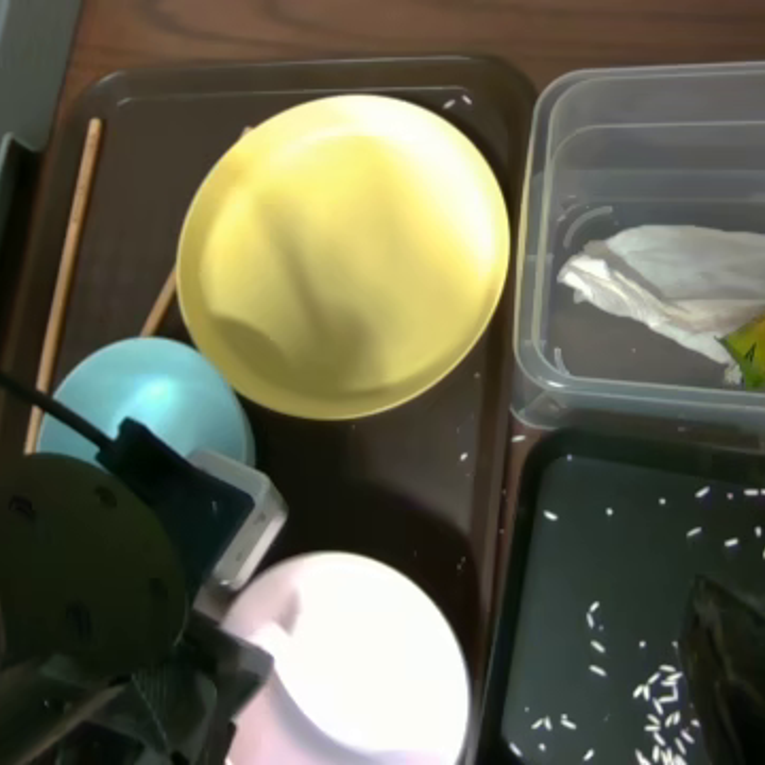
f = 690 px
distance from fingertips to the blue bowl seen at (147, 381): 11.6in.
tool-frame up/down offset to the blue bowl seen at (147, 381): Down by 3.3in.
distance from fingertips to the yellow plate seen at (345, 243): 12.5in.
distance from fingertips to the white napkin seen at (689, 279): 11.7in.
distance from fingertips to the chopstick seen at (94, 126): 17.1in.
